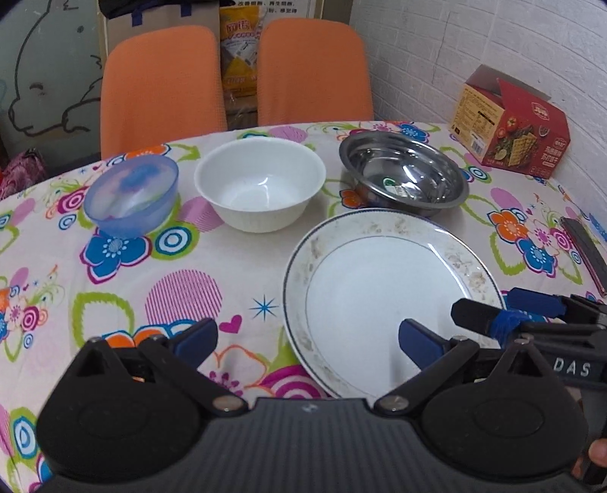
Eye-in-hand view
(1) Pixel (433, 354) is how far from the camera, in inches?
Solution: 4.2
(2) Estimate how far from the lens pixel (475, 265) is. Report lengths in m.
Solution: 0.216
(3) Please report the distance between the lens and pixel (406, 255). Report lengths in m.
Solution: 0.241
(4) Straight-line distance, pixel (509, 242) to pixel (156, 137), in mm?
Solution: 812
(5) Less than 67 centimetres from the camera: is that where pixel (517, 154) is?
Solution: yes
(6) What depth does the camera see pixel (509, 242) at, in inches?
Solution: 11.2
